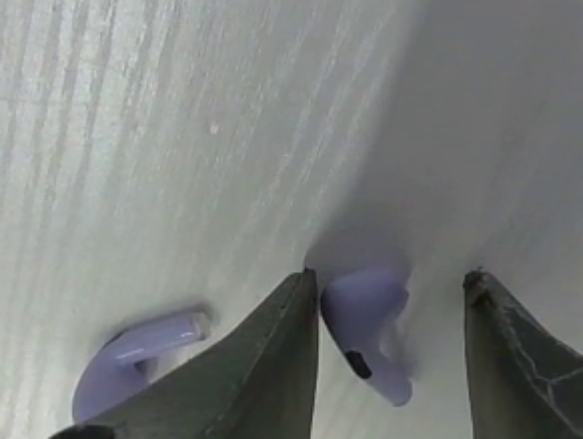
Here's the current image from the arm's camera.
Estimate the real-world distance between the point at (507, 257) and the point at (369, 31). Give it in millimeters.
50 mm.
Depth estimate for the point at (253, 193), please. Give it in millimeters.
145 mm.
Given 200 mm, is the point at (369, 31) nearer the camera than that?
Yes.
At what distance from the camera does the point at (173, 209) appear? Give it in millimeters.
149 mm.
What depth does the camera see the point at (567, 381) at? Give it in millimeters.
88 mm.
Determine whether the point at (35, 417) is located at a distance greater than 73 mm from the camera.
Yes.
